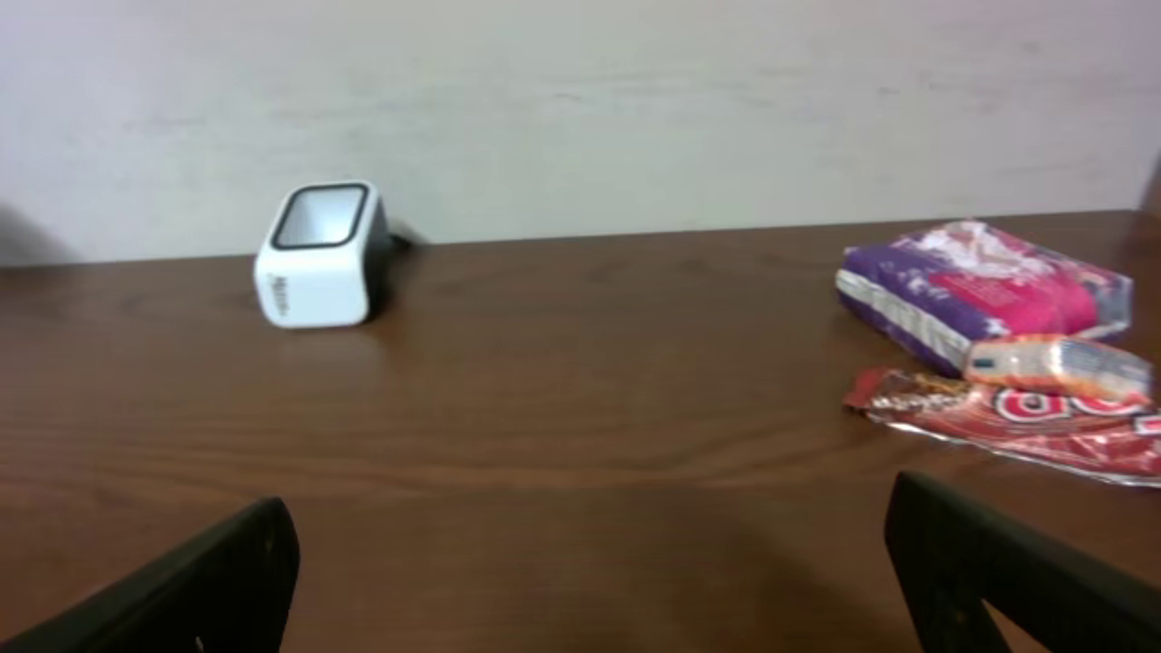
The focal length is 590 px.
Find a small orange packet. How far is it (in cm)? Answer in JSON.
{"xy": [1063, 363], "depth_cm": 31.5}
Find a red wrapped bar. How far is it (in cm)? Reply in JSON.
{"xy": [1016, 409], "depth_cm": 32.0}
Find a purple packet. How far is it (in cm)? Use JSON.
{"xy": [982, 289], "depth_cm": 36.6}
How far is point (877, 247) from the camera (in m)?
0.43
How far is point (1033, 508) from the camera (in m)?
0.29
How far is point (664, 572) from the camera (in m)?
0.27
